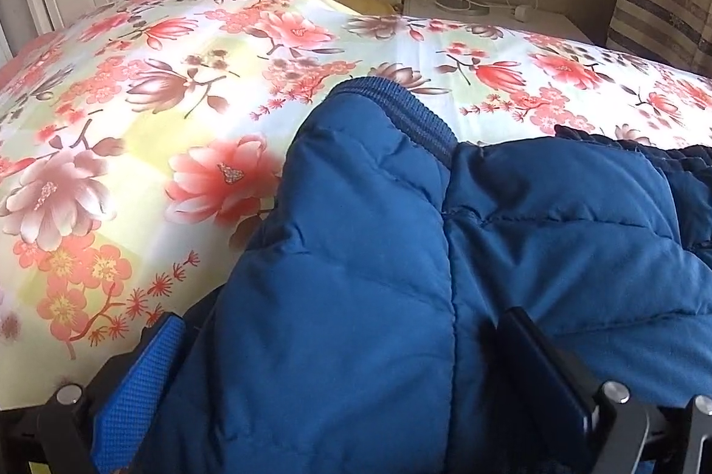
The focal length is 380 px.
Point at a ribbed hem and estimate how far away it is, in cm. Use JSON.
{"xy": [394, 99], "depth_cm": 16.4}
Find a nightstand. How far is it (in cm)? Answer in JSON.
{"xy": [543, 22], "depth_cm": 82.5}
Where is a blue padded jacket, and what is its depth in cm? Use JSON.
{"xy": [343, 439], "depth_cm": 7.7}
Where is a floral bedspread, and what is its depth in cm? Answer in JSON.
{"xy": [114, 171], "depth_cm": 20.1}
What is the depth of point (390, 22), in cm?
40.2
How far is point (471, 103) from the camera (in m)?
0.274
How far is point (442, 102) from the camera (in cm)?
27.5
